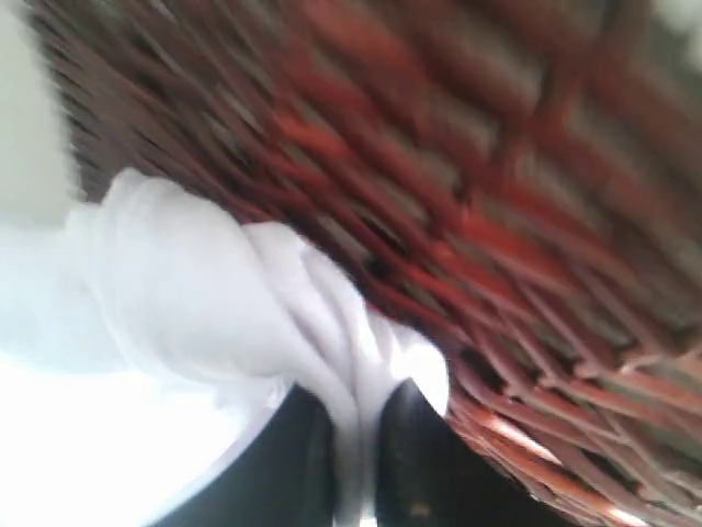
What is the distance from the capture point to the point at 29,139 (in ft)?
1.091

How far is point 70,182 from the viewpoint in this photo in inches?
13.04

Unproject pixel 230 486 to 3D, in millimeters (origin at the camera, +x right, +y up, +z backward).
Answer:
(-15, -31, -69)

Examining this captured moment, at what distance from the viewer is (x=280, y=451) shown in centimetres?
7.7

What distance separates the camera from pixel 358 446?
9.0cm

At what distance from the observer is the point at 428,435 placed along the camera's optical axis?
8.3 centimetres

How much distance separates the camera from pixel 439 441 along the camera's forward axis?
0.266ft

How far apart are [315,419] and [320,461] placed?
0.038 feet

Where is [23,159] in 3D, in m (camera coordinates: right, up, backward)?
(-0.196, 0.050, -0.328)

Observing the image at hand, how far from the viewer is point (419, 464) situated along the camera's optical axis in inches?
2.91

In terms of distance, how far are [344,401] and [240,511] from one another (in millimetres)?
33

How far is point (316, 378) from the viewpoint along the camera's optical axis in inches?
3.96

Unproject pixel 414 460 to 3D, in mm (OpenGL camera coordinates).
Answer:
(9, -30, -75)

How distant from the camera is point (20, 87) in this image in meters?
0.342
